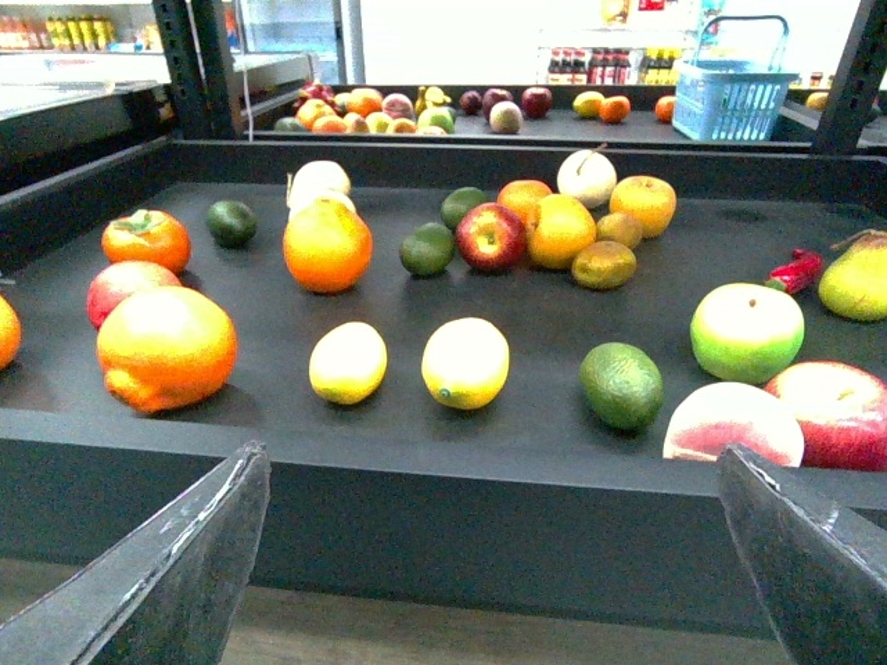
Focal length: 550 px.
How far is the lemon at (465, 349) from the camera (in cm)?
43.6
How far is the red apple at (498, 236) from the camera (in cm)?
66.8
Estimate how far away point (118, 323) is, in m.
0.396
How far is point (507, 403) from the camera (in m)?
0.439
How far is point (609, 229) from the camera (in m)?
0.691
